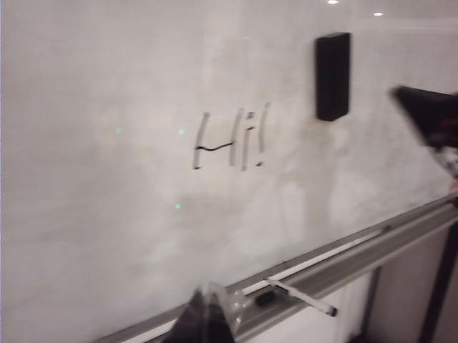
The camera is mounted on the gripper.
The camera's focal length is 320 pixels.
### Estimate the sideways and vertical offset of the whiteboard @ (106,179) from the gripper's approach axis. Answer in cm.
left: 13.3; down: 9.9

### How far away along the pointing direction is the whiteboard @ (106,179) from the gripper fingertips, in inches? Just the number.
9.5

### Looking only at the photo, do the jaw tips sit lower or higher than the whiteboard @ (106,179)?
lower

